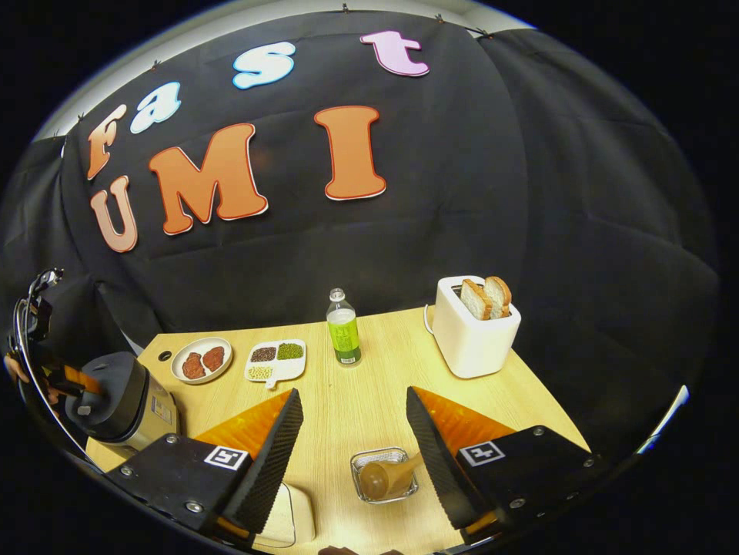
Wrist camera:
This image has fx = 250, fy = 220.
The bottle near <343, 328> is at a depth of 0.487 m.
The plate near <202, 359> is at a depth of 0.544 m.
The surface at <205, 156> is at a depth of 0.495 m.
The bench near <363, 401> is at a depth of 0.435 m.
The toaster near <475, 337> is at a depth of 0.396 m.
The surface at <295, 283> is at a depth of 0.711 m.
